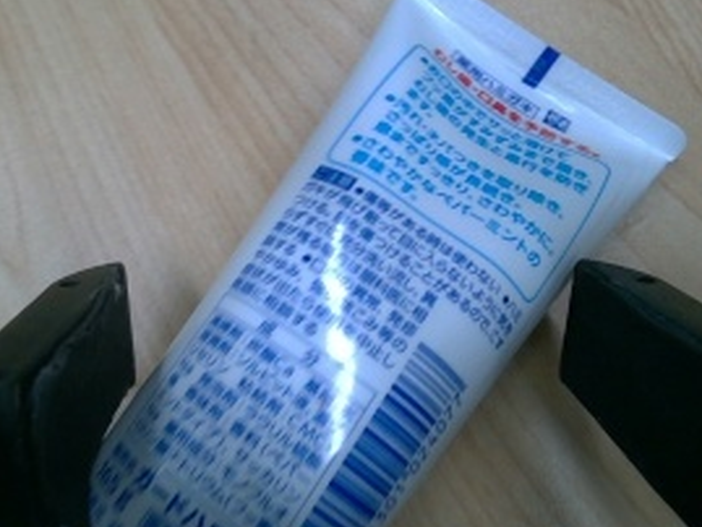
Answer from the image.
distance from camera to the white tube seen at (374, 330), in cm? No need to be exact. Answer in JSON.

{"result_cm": 8}

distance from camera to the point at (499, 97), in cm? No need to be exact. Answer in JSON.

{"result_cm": 10}

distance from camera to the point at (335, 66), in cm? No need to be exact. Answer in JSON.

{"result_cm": 12}

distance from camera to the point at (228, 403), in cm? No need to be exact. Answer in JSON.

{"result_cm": 8}

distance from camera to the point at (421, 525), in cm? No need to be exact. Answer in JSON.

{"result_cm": 10}

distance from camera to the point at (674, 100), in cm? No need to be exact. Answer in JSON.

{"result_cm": 12}

